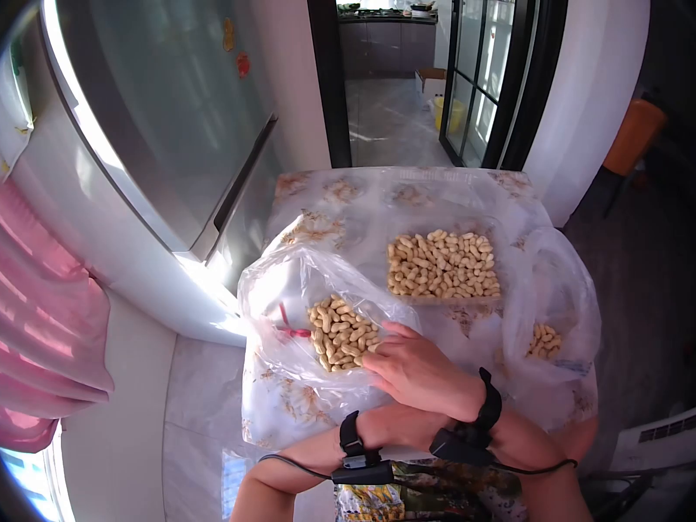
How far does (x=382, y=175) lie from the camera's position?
551 millimetres

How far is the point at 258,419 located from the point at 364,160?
151.2cm

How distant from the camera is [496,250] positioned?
42.8 cm

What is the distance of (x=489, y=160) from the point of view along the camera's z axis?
3.382 ft

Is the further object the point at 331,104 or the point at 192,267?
the point at 331,104

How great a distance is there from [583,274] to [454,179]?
35.9 centimetres

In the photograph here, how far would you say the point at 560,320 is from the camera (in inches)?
14.53

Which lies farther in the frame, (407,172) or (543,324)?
(407,172)

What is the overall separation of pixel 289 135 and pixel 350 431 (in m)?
0.85

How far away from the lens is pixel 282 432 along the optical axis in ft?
1.08

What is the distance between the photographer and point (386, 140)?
164.7cm

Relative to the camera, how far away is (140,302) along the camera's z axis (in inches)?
32.08

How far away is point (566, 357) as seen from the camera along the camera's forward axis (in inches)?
11.80

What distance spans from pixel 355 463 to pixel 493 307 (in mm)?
326

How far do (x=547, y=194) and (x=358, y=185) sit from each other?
912mm

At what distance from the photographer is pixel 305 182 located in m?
0.60

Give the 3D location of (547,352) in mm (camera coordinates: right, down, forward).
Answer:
(335, 158, 338)

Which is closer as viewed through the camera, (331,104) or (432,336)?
(432,336)

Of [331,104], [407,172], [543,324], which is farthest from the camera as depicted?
[331,104]

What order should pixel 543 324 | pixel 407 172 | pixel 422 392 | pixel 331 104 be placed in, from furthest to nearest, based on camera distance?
pixel 331 104 → pixel 407 172 → pixel 543 324 → pixel 422 392

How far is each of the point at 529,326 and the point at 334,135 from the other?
32.63 inches

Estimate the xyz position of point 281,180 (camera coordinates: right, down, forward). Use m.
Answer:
(-0.164, -0.199, 0.622)

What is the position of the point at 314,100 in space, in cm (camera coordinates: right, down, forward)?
(-11.1, -50.7, 73.1)
